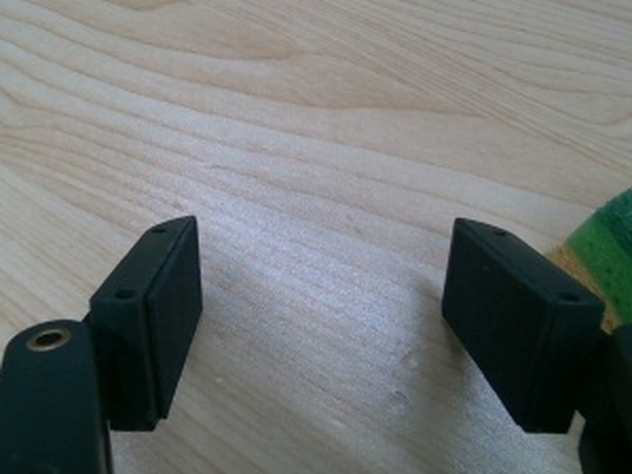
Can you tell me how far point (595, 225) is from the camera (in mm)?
99

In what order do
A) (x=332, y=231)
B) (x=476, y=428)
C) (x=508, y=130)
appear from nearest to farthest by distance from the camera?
(x=476, y=428) → (x=332, y=231) → (x=508, y=130)

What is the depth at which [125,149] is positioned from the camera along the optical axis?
0.126 metres

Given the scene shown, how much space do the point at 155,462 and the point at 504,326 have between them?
0.230 ft

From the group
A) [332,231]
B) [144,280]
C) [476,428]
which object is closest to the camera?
[144,280]

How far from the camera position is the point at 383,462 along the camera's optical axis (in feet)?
0.301

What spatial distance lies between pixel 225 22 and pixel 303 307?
0.106 meters

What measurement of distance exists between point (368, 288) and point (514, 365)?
41 mm

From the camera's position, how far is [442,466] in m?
0.092

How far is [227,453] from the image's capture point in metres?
0.090

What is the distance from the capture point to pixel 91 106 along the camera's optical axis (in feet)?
0.437

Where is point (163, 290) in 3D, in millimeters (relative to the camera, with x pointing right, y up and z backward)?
(-24, -8, -69)

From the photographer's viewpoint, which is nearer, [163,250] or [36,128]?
[163,250]

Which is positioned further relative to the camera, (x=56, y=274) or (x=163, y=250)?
(x=56, y=274)

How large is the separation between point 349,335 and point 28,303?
7.5 cm

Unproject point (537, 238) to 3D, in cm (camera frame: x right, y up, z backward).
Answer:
(5.6, 0.0, -12.0)

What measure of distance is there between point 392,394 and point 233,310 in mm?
39

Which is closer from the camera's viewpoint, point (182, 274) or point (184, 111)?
point (182, 274)

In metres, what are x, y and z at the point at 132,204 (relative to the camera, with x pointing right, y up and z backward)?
(-0.048, 0.009, -0.118)

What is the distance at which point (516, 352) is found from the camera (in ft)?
0.242

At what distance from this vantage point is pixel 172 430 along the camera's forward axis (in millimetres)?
92

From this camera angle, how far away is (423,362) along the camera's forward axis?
0.335ft

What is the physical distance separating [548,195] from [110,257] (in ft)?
0.377
